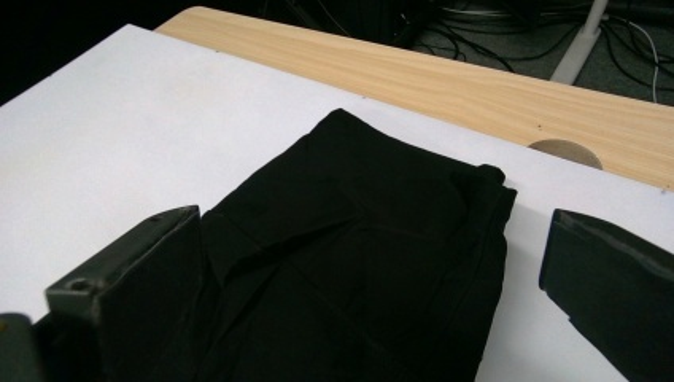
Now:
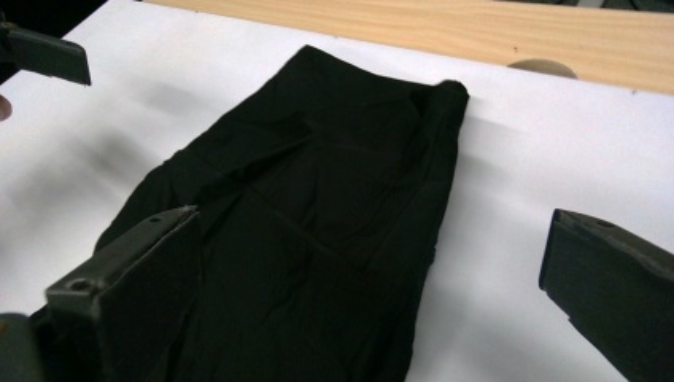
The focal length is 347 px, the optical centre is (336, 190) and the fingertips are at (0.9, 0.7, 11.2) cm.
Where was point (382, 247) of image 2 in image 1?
[437, 349]
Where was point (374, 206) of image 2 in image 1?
[425, 300]
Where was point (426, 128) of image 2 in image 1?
[475, 220]
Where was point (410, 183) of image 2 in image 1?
[461, 278]
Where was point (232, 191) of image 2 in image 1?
[269, 263]
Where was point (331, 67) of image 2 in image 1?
[365, 135]
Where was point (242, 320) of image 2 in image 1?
out of view
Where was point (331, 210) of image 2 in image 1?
[380, 301]
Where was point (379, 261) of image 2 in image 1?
[435, 367]
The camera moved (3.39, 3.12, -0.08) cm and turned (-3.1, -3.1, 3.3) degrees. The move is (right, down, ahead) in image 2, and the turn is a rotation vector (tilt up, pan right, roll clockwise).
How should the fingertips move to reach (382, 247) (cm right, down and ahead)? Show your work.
In image 1: (437, 349)
Lens distortion: small
Without the rotation = (437, 349) rotated by (3.1, 3.1, -3.3) degrees = (464, 323)
Disparity in x = 464 - 382 = 82 px
Pixels from centre = 464 - 336 = 128 px
Depth = (focal length * move right - pixels from centre * move ahead) / disparity = (347 * 3.39 - 128 * (-0.08)) / 82 = (1176.33 - (-10.24)) / 82 = 1186.57 / 82 = 14.5 cm
Right of the camera = (x - centre x) * depth / focal length = (382 - 336) * 14.5 / 347 = 1.9 cm
Down from the camera = (y - centre y) * depth / focal length = (247 - 190) * 14.5 / 347 = 2.4 cm
From the fingertips = (right, down, depth) - fingertips = (1.9, 2.4, 14.5) - (0.9, 0.7, 11.2) = (1.0, 1.7, 3.3) cm
Is that point where the fingertips would close? no
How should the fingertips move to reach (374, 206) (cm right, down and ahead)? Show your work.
In image 1: (425, 300)
Lens distortion: small
Without the rotation = (425, 300) rotated by (3.1, 3.1, -3.3) degrees = (449, 275)
Disparity in x = 449 - 374 = 75 px
Pixels from centre = 449 - 336 = 113 px
Depth = (focal length * move right - pixels from centre * move ahead) / disparity = (347 * 3.39 - 113 * (-0.08)) / 75 = (1176.33 - (-9.04)) / 75 = 1185.37 / 75 = 15.8 cm
Right of the camera = (x - centre x) * depth / focal length = (374 - 336) * 15.8 / 347 = 1.7 cm
Down from the camera = (y - centre y) * depth / focal length = (206 - 190) * 15.8 / 347 = 0.7 cm
From the fingertips = (right, down, depth) - fingertips = (1.7, 0.7, 15.8) - (0.9, 0.7, 11.2) = (0.8, 0.0, 4.6) cm
Is that point where the fingertips would close? no
